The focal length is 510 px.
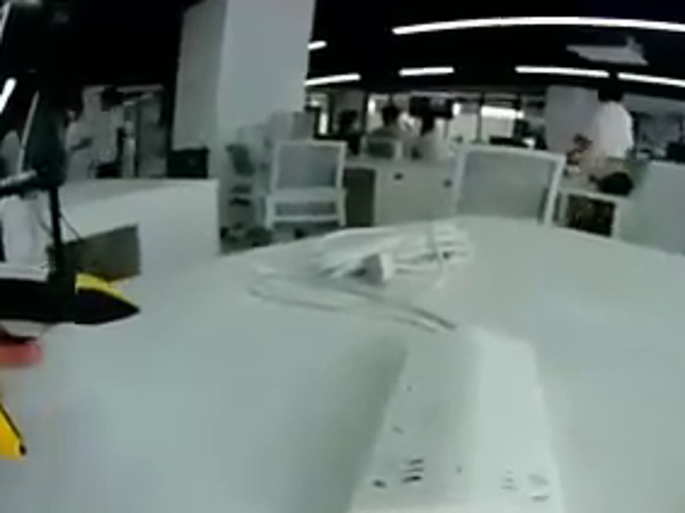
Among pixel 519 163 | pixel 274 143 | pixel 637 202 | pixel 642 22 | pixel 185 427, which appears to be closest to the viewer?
pixel 185 427

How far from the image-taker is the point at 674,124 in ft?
13.26

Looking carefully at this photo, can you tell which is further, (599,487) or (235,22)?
(235,22)

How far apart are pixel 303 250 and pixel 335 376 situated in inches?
16.87

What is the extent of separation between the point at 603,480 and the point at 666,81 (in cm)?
508.6

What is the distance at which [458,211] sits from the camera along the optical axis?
81.44 inches

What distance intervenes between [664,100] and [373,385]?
5028 millimetres

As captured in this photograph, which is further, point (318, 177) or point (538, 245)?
point (318, 177)

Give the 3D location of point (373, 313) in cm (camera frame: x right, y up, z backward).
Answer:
(3.1, -5.5, -49.4)

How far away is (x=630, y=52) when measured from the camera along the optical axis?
13.581 feet

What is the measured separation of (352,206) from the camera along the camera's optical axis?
3.33m

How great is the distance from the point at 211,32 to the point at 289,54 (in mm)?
834

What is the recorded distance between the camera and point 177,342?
44.6 centimetres

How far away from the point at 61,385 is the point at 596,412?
40.8 centimetres

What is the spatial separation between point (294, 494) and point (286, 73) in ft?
16.61

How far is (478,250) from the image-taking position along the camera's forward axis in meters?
0.80

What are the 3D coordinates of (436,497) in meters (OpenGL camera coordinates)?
(0.034, -0.092, -0.179)

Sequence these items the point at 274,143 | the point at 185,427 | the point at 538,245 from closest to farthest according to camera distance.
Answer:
1. the point at 185,427
2. the point at 538,245
3. the point at 274,143

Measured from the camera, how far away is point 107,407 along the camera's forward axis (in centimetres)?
32.8

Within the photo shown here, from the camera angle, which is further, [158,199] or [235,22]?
[235,22]

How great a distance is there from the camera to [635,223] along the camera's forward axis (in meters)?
1.20

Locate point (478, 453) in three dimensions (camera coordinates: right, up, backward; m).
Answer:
(0.058, -0.086, -0.205)

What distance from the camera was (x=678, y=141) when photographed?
4.02m
